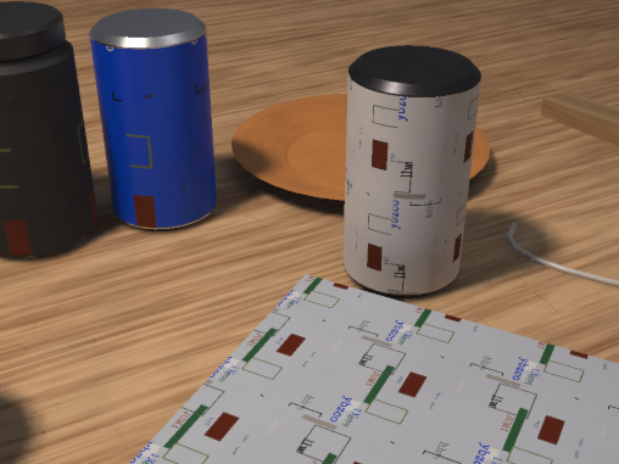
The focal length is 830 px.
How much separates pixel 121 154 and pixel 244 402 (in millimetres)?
200

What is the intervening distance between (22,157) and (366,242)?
0.625ft

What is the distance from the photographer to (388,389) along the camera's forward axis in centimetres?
35.3

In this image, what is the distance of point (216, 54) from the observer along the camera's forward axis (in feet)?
2.625

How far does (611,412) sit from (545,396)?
0.087 ft

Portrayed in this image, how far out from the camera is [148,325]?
428 mm

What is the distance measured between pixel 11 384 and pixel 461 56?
0.272m

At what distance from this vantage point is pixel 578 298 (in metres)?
0.450

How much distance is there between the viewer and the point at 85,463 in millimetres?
346

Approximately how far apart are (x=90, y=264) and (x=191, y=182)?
0.077 metres

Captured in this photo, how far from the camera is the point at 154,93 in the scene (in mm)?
460

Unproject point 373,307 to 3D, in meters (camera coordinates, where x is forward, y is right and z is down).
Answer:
(0.404, 0.031, 0.037)

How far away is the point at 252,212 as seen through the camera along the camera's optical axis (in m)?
0.531

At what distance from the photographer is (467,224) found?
0.518m

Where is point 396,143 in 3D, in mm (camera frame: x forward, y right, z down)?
(400, 42, -43)

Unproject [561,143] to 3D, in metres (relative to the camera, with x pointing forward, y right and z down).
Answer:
(0.624, 0.189, -0.067)

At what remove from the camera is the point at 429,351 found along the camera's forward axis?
0.375 meters

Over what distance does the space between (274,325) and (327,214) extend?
15.1cm
